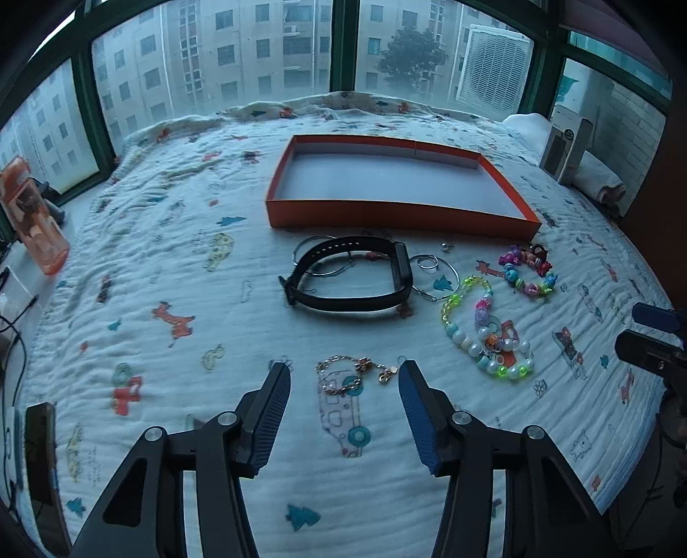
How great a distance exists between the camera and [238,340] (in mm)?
172

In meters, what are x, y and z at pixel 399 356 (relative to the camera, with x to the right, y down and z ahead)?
(0.036, 0.038, 0.169)

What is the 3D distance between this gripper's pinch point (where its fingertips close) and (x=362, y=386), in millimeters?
35

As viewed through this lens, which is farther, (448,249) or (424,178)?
(424,178)

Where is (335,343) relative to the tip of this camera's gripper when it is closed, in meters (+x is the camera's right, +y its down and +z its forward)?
(-0.005, -0.005, 0.044)

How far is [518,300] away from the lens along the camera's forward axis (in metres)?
0.202

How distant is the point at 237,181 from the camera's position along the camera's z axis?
301 millimetres

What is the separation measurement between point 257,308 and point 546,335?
0.243 meters

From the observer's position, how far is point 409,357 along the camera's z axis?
0.169 m

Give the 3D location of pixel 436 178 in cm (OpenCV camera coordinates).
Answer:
(12.7, -16.6, 32.2)

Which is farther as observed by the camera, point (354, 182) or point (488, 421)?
point (354, 182)

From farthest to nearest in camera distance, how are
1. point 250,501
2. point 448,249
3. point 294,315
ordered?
point 448,249 → point 294,315 → point 250,501

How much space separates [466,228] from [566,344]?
15.4cm

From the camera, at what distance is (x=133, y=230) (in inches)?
9.69

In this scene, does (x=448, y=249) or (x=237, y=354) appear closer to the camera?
(x=237, y=354)

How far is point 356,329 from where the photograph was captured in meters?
0.181

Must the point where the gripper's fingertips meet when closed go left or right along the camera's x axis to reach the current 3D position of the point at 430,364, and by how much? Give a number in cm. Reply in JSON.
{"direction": "right", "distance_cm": 5.8}

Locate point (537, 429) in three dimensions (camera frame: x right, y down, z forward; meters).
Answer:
(0.064, 0.044, 0.062)

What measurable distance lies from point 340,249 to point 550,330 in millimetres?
204

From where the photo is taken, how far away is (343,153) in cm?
35.4

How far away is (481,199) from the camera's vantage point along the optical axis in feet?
0.983

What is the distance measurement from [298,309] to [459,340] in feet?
0.386

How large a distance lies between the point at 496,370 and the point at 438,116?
0.618 metres

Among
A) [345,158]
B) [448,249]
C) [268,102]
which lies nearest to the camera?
[448,249]

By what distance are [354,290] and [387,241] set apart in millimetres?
49

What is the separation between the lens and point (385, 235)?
9.56 inches

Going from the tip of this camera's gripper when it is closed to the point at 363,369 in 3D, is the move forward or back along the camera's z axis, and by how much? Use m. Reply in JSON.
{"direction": "forward", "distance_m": 0.032}
